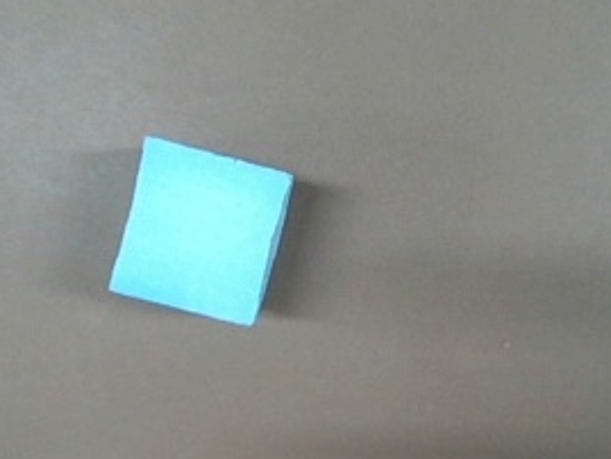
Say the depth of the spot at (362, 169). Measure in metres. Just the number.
0.399
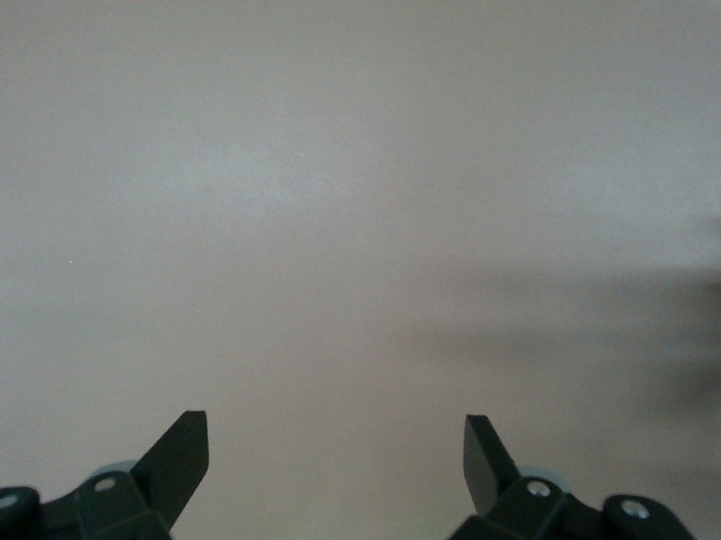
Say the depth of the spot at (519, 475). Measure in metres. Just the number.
0.118
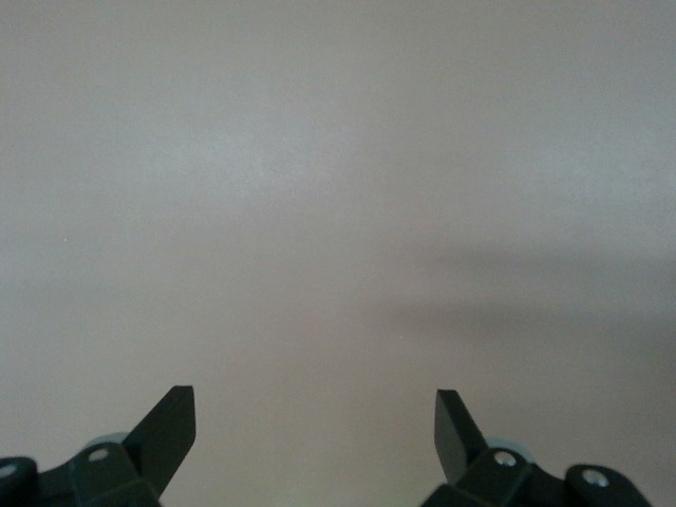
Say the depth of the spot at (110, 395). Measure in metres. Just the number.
0.671
